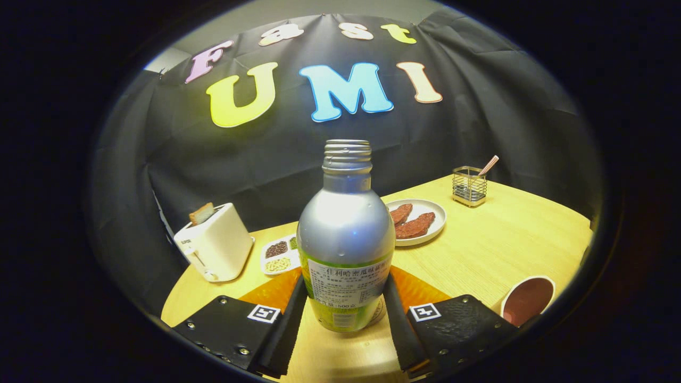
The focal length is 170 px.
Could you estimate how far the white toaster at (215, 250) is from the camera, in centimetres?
Around 26.4 centimetres
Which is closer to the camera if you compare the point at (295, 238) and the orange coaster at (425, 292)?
The orange coaster at (425, 292)
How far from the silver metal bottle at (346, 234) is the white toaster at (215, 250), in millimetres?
Around 331 millimetres
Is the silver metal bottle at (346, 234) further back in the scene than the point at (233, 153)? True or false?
False
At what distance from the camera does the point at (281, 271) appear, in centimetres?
Around 31.5 centimetres
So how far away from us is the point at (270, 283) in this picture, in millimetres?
Around 103 millimetres
